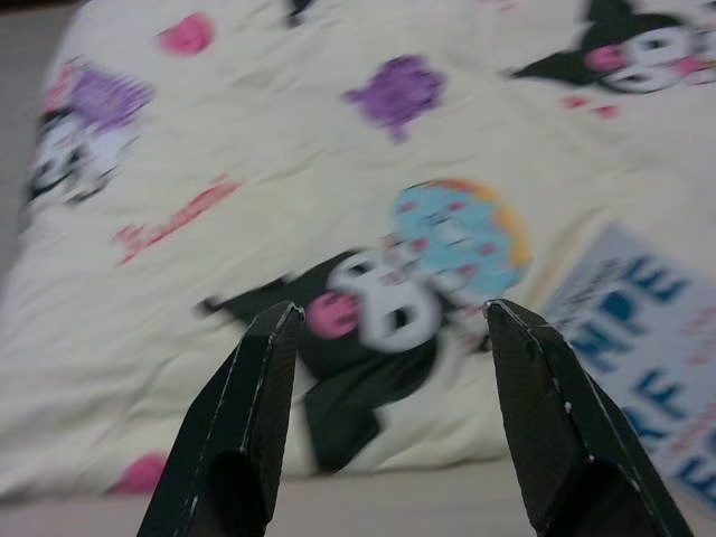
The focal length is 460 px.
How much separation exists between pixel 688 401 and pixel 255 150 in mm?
454

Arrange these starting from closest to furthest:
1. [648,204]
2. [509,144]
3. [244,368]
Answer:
1. [244,368]
2. [648,204]
3. [509,144]

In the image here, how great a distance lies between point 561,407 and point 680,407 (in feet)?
1.16

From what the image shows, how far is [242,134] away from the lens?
50.8cm

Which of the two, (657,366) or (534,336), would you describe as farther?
(657,366)

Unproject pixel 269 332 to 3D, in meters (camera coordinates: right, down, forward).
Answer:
(-0.018, 0.012, 0.088)

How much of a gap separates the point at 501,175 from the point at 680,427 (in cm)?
26.4

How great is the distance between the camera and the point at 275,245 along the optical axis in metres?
0.43

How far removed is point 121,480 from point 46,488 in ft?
0.19

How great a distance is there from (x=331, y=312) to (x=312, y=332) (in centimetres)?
2.3

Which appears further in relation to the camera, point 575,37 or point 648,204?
point 575,37

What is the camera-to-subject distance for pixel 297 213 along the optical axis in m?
0.45

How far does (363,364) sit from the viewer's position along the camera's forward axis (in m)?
0.38

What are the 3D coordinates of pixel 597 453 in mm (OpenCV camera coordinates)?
(34, 26, 66)

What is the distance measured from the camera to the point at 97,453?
366 millimetres

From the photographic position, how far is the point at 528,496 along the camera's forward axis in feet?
0.27

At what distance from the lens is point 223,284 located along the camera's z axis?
0.41 meters

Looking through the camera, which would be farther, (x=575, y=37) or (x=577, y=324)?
(x=575, y=37)

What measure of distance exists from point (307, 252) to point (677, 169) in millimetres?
366

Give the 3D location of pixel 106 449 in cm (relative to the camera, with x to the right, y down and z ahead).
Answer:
(-20.3, 14.2, 36.7)

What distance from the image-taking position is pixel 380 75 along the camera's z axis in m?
0.54

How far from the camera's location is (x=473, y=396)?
36.8 centimetres

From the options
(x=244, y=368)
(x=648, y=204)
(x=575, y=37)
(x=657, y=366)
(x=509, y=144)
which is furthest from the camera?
(x=575, y=37)
